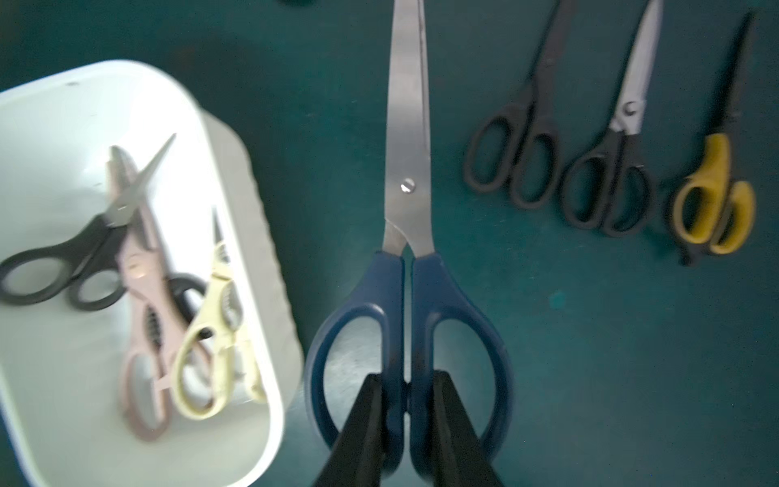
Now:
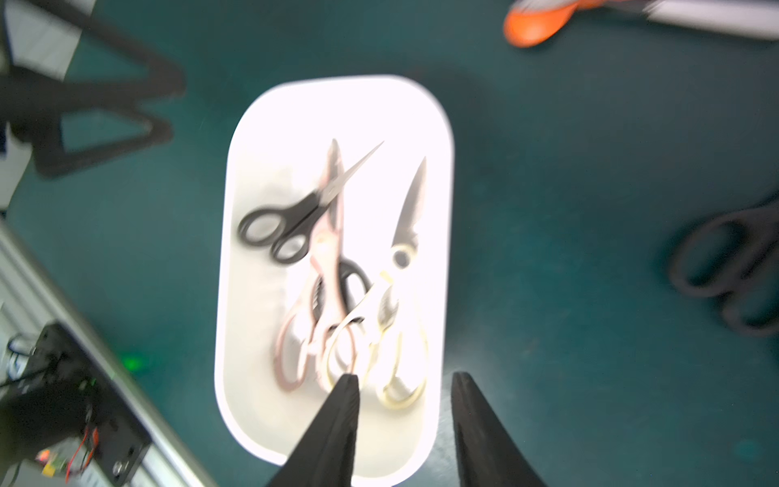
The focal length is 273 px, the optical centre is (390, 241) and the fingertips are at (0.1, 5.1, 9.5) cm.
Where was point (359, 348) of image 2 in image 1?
[217, 359]
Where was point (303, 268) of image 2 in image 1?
[126, 302]
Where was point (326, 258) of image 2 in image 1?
[147, 282]
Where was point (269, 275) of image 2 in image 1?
[83, 325]
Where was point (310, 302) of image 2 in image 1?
[146, 336]
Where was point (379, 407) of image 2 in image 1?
[252, 408]
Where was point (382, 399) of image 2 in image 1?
[254, 397]
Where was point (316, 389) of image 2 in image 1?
[183, 421]
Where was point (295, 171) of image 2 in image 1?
[80, 197]
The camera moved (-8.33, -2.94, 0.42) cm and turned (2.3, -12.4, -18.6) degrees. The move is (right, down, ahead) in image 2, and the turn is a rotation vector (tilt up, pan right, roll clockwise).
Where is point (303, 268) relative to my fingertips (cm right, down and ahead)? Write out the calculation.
Match in image 1: (126, 302)
Lens distortion: small
With the camera's turn undone = (126, 302) rotated by (-2.3, 12.4, 18.6) degrees = (215, 237)
Disparity in x = 215 - 303 = -88 px
Pixels from centre = 215 - 390 = -175 px
Depth = (focal length × move right - pixels from centre × move ahead) / disparity = (273 × (-8.33) - (-175) × 0.42) / (-88) = (-2274.09 - (-73.5)) / (-88) = -2200.59 / (-88) = 25.0 cm
Right of the camera ≈ -8.0 cm
Down from the camera ≈ 2.3 cm
From the fingertips = (right, down, depth) - fingertips = (-8.0, 2.3, 25.0) - (0.1, 5.1, 9.5) = (-8.1, -2.8, 15.5) cm
Between the fingers? no
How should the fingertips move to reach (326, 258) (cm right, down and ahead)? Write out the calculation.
Match in image 1: (147, 282)
Lens distortion: small
With the camera's turn undone = (147, 282) rotated by (-2.3, 12.4, 18.6) degrees = (234, 227)
Disparity in x = 234 - 326 = -92 px
Pixels from centre = 234 - 390 = -156 px
Depth = (focal length × move right - pixels from centre × move ahead) / disparity = (273 × (-8.33) - (-156) × 0.42) / (-92) = (-2274.09 - (-65.52)) / (-92) = -2208.57 / (-92) = 24.0 cm
Right of the camera = (x - centre x) × depth / focal length = (326 - 390) × 24.0 / 273 = -5.6 cm
Down from the camera = (y - centre y) × depth / focal length = (258 - 241) × 24.0 / 273 = 1.5 cm
From the fingertips = (right, down, depth) - fingertips = (-5.6, 1.5, 24.0) - (0.1, 5.1, 9.5) = (-5.7, -3.6, 14.5) cm
Between the fingers? no
